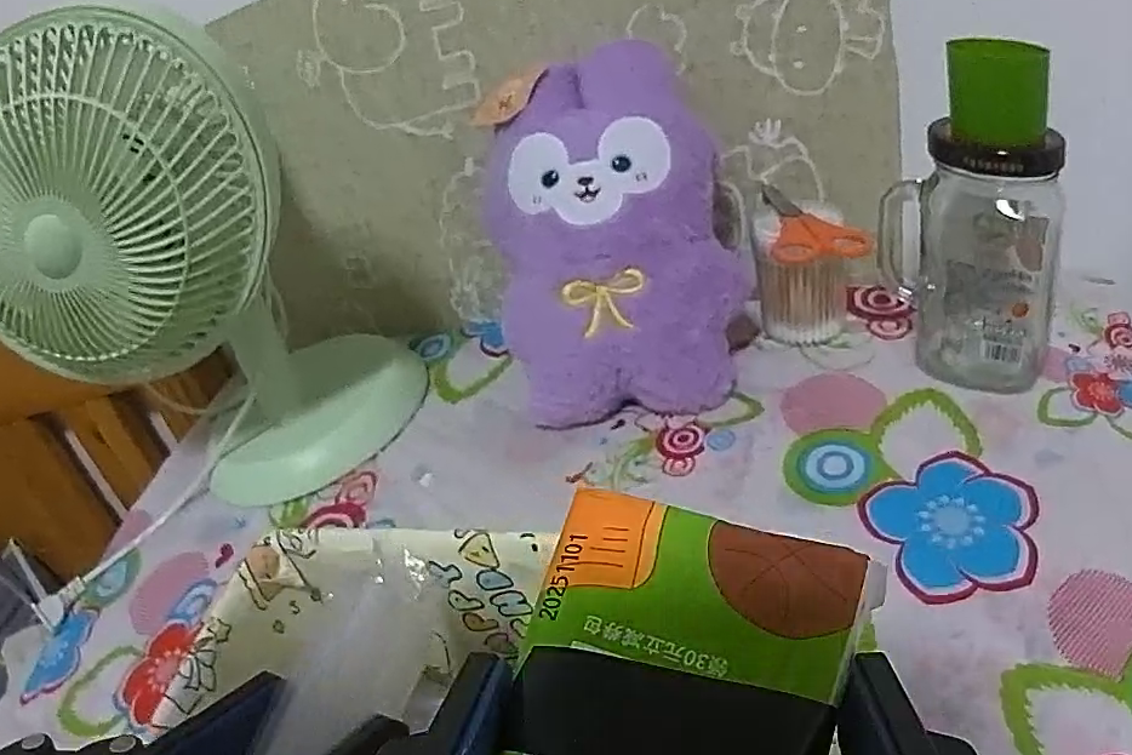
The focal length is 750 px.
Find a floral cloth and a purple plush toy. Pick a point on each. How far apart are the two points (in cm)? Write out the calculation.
Floral cloth: at (1095, 606), depth ≈ 27.3 cm
Purple plush toy: at (623, 295), depth ≈ 37.6 cm
Gap in the image plane ≈ 25.0 cm
Depth gap = 37.6 - 27.3 = 10.3 cm
Total distance = √(gap in the image plane² + depth gap²) = √(25.0² + 10.3²) = 27.0 cm
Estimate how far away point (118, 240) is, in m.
0.258
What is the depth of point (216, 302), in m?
0.320
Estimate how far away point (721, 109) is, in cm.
42.7
